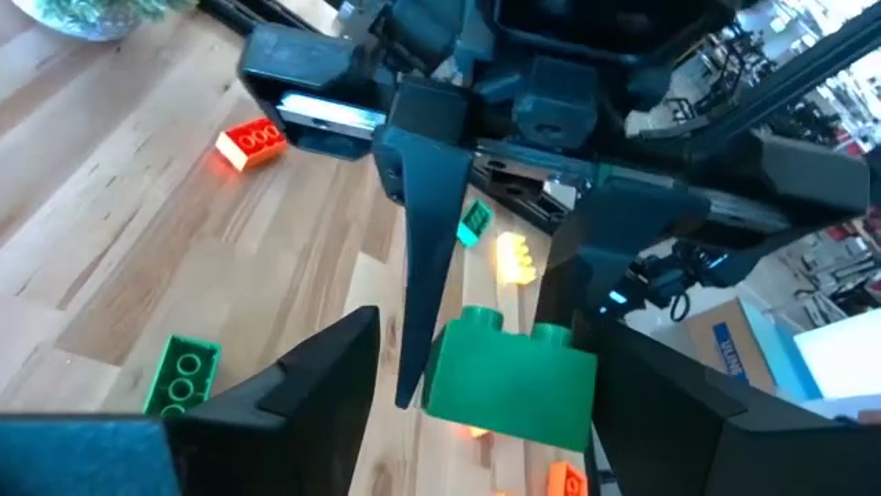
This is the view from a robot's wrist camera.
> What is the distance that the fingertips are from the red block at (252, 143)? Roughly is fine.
Approximately 15 in.
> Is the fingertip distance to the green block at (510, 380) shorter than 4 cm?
Yes.
